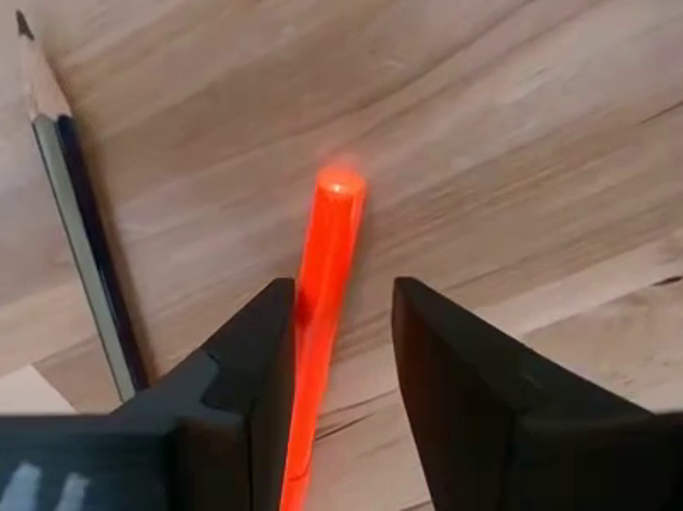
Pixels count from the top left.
Which way the dark sharpened pencil at 51,111 moves to reach the red-orange pen at 343,186, left or right in the image: right.
The vertical direction in the image that takes the gripper toward the dark sharpened pencil at 51,111 is up.
